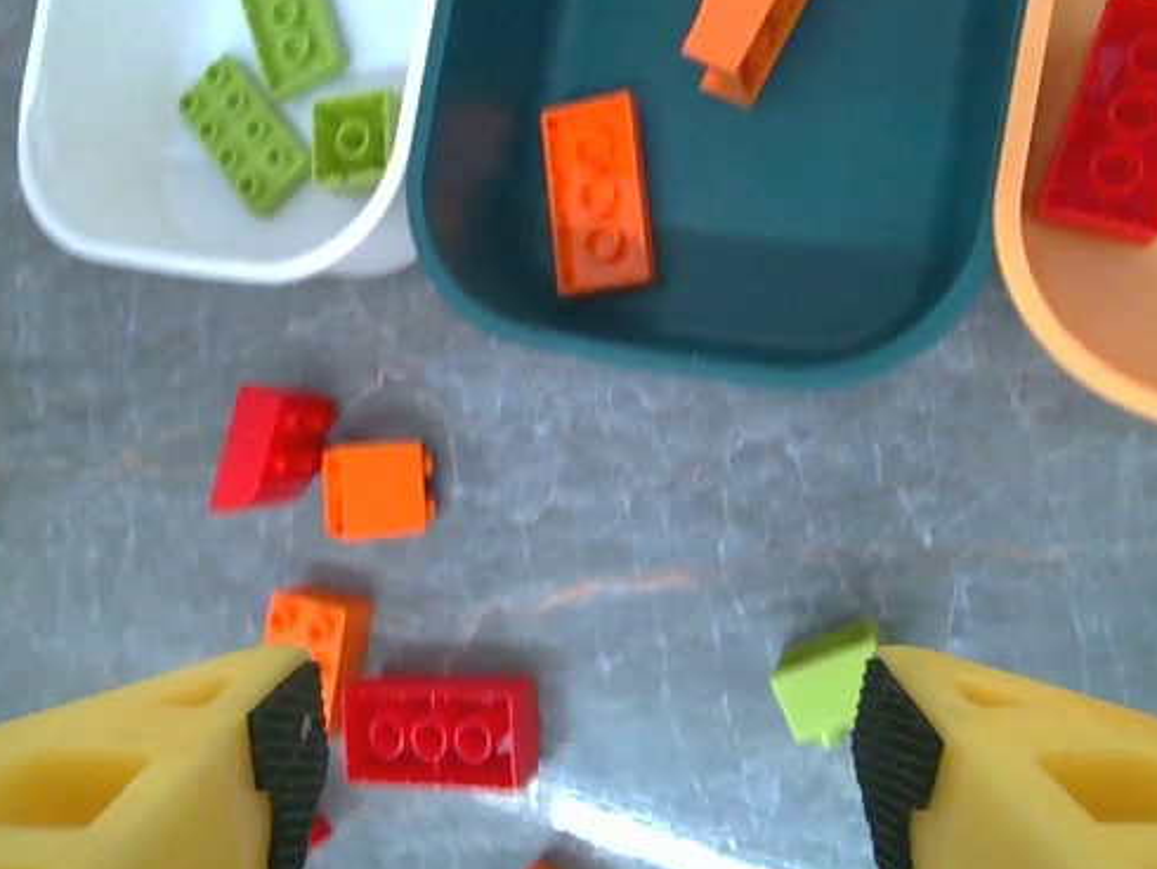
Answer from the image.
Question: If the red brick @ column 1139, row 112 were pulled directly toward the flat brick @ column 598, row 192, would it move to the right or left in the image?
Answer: left

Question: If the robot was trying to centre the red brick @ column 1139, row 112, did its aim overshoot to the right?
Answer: no

